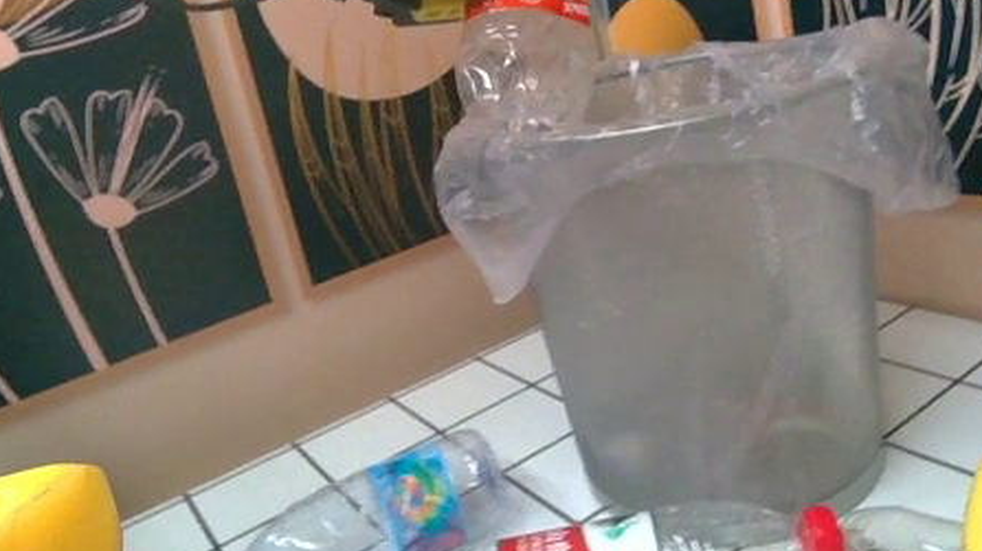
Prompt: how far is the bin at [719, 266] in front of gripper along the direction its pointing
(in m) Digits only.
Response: 0.350

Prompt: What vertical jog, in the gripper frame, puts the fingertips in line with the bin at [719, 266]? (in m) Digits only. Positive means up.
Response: -0.186

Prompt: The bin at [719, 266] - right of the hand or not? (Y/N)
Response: Y

